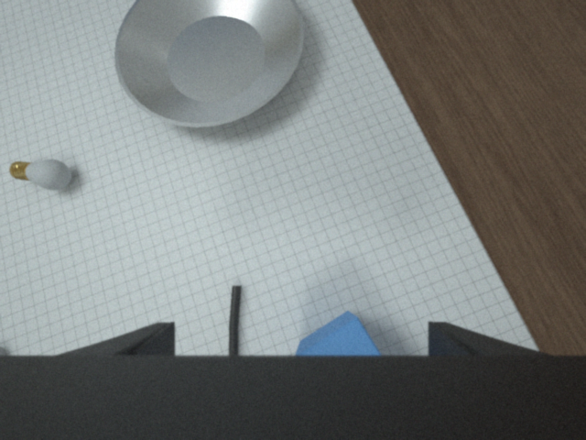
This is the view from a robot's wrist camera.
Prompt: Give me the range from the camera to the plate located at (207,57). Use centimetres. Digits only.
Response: 25.5

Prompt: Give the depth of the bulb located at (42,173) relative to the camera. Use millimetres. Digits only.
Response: 222

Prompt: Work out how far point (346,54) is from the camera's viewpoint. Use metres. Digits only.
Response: 0.250

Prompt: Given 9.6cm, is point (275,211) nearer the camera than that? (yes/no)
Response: No.

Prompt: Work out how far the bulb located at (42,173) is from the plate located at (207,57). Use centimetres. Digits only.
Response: 15.0

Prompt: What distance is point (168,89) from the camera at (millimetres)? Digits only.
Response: 247

